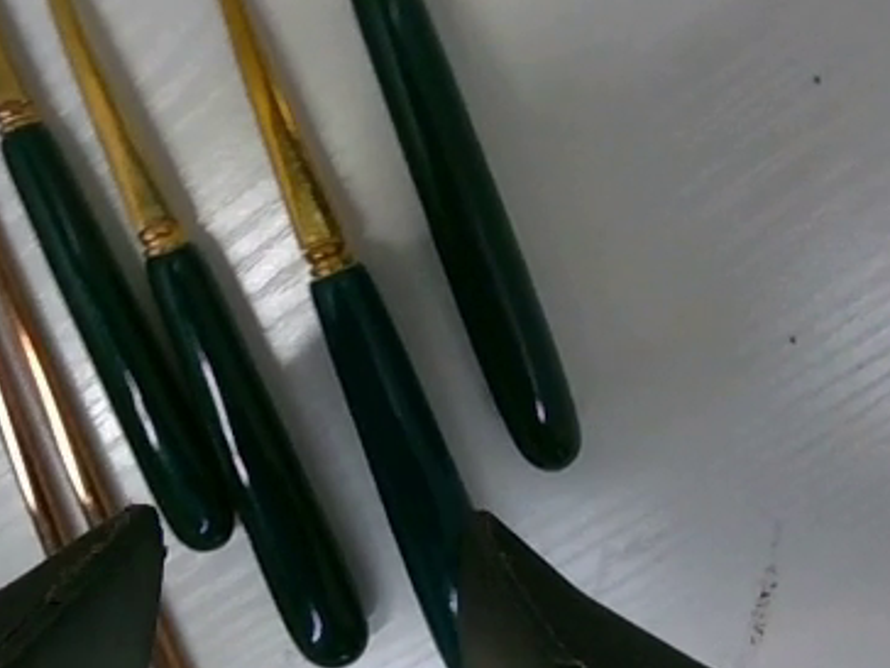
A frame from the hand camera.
(1) need width of the teal handle at (177, 458)
Use m. A rough figure will do.
Solution: 0.01 m
